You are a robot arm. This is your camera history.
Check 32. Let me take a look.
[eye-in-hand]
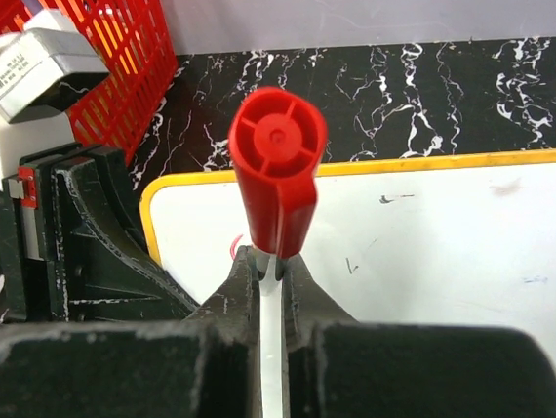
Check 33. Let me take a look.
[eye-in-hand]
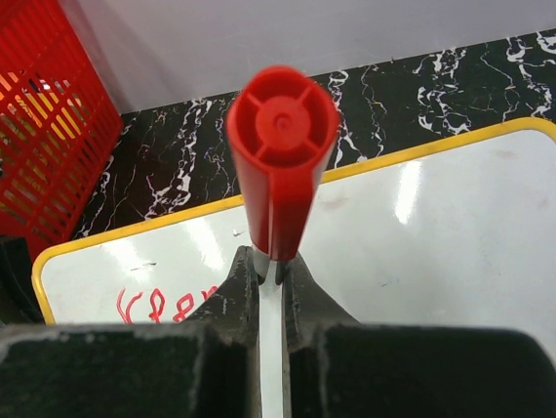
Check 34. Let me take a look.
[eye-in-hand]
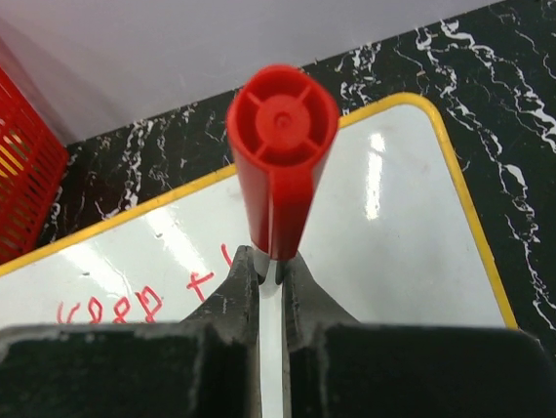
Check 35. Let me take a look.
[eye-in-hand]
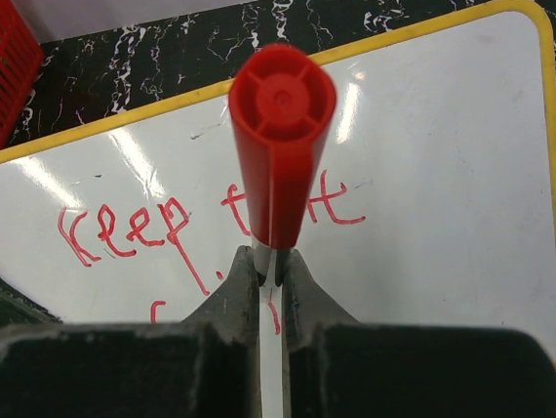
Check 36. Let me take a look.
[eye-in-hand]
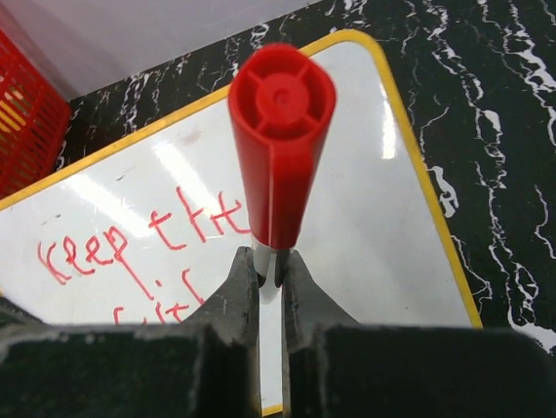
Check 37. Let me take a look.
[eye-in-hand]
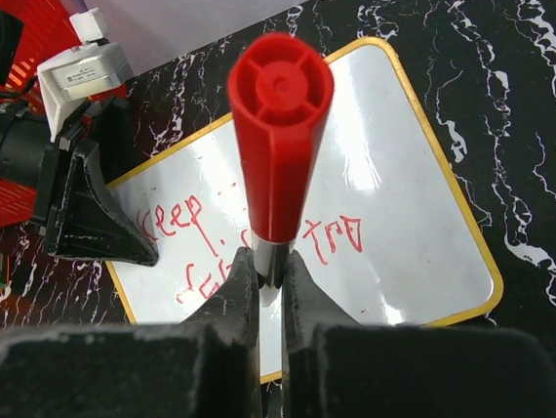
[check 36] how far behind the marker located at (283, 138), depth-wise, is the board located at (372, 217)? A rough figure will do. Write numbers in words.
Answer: seventeen centimetres
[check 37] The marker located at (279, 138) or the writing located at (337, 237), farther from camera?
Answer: the writing
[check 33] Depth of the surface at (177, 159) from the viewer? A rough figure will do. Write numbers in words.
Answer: fifty-two centimetres
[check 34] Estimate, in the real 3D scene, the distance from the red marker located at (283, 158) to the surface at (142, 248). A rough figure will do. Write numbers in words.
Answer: nineteen centimetres
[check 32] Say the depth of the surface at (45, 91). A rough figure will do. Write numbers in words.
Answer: sixteen centimetres
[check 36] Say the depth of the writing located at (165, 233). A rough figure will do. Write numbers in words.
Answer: twenty-four centimetres
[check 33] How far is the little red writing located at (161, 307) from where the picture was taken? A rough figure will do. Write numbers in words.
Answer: twenty-one centimetres
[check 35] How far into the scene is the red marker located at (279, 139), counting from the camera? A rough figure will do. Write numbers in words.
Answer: five centimetres
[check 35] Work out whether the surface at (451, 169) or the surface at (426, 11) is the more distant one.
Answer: the surface at (426, 11)
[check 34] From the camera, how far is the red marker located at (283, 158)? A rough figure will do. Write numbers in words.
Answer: five centimetres
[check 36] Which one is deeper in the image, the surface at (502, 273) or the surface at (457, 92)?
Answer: the surface at (457, 92)
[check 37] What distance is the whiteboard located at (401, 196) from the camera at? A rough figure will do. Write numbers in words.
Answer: twenty-eight centimetres
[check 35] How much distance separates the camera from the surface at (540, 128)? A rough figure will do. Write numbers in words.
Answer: eighteen centimetres
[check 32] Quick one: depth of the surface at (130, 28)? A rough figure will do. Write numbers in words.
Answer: forty-three centimetres
